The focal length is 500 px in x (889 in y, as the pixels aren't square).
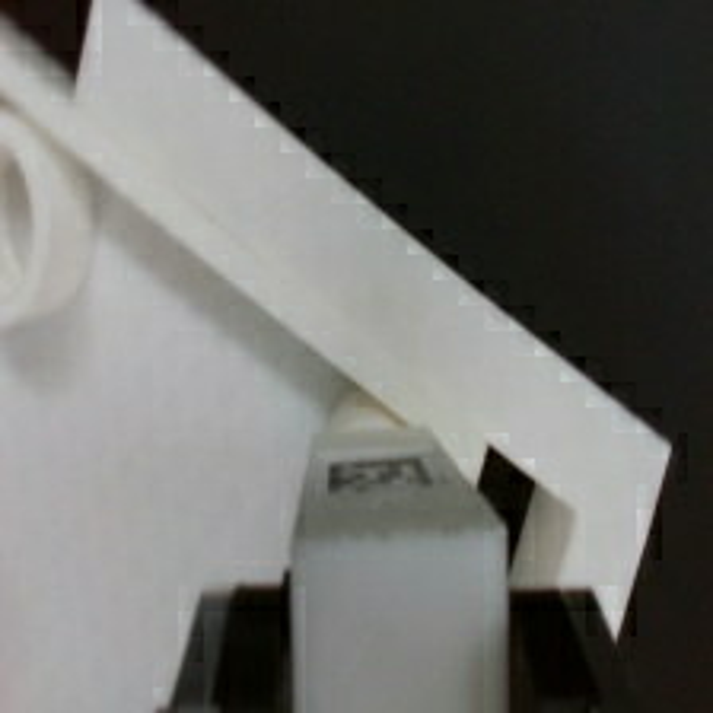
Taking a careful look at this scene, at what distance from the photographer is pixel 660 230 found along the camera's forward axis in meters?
0.16

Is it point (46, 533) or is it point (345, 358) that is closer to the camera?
point (345, 358)

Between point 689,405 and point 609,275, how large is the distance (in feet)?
0.12

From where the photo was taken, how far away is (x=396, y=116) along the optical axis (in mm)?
159

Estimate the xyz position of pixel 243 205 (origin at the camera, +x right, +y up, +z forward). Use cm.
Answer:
(-3.2, 2.2, 13.5)

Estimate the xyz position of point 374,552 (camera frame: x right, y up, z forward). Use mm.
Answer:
(2, -15, 68)

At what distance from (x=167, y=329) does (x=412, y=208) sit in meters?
0.08

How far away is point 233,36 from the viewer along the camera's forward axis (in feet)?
0.52

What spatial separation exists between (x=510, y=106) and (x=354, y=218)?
5.9cm

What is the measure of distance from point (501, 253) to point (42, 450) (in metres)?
0.16

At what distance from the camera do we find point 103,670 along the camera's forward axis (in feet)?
0.58

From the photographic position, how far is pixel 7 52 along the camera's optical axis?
5.55 inches

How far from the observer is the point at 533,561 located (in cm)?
15.8

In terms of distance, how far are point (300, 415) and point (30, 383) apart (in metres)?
0.09

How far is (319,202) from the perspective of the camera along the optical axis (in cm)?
13.4

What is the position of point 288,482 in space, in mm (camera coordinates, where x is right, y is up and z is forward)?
(-25, -25, 168)

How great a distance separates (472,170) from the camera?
160mm

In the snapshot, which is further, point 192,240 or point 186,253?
point 186,253

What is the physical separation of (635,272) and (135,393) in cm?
16.4

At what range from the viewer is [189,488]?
17.0cm

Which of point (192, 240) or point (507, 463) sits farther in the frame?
point (507, 463)
